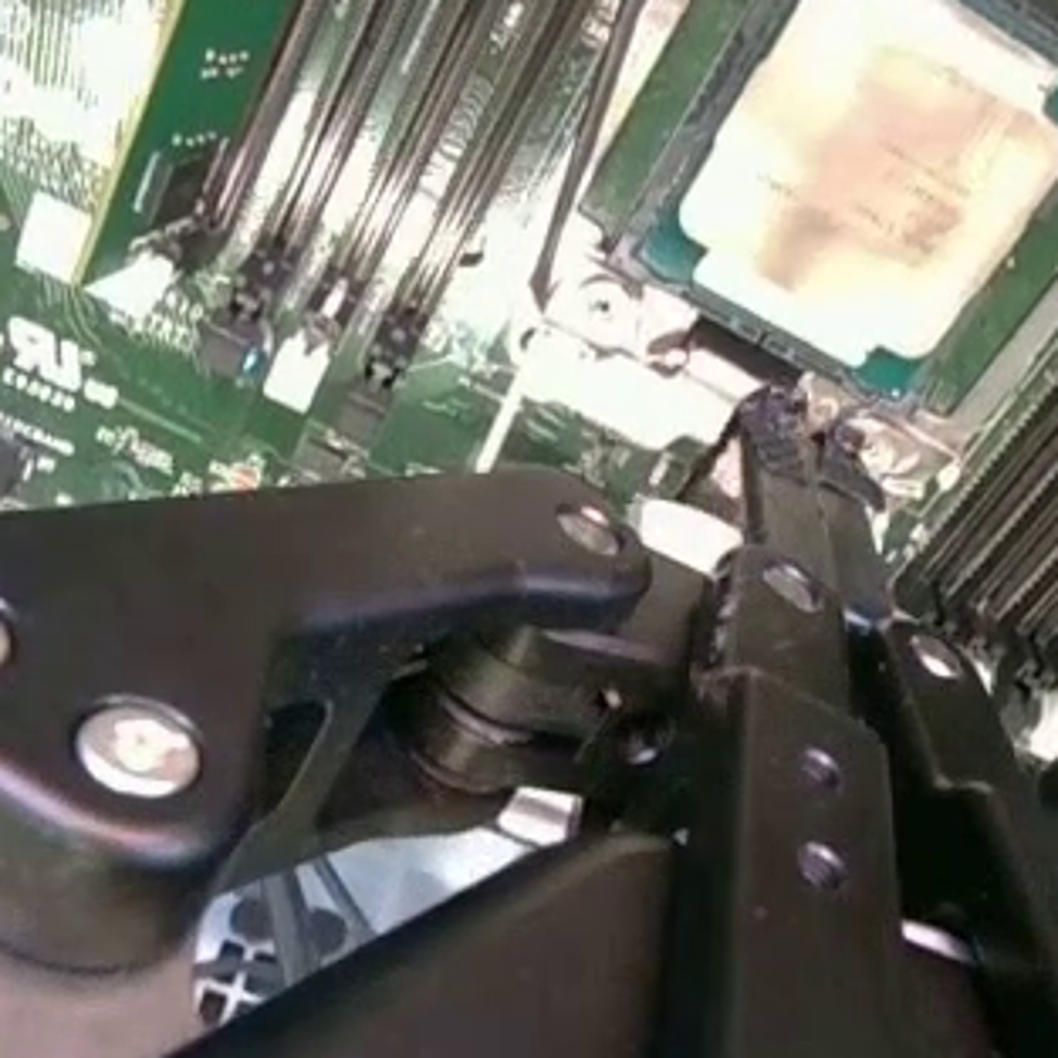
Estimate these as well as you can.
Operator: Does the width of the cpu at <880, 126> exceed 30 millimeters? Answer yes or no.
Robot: Yes
